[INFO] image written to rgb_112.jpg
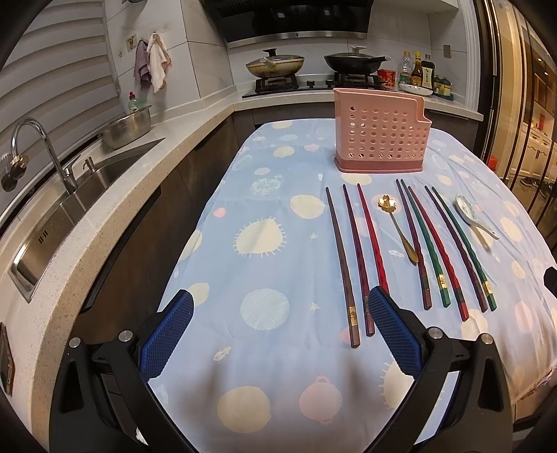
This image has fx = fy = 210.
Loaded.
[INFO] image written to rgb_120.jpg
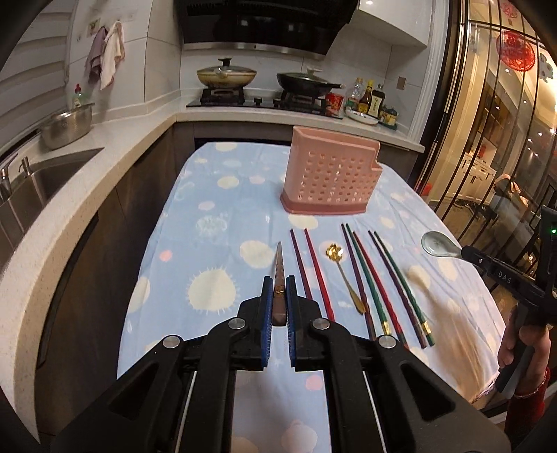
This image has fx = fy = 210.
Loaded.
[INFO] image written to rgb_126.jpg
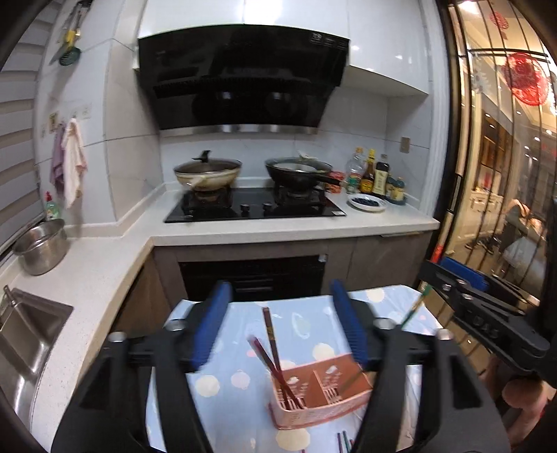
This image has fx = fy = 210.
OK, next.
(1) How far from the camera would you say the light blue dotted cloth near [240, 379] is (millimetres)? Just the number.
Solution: 315
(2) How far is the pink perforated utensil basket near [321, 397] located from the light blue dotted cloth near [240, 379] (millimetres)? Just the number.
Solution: 172
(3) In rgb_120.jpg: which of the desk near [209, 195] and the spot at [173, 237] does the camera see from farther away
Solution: desk near [209, 195]
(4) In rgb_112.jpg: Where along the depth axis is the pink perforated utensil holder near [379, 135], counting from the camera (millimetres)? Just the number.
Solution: 312
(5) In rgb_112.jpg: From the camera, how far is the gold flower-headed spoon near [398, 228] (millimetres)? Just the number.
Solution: 253
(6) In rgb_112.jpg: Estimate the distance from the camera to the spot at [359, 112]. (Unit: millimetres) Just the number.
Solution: 291
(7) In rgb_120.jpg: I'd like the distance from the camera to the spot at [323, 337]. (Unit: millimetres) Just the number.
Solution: 65
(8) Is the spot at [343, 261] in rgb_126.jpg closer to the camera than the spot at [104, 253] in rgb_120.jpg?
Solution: no
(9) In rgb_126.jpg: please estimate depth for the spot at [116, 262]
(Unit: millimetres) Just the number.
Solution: 508
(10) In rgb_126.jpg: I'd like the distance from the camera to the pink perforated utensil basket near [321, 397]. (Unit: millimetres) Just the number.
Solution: 213
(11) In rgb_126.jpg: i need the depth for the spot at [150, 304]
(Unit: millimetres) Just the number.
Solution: 625
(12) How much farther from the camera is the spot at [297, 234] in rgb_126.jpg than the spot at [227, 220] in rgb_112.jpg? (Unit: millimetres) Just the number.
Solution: 463
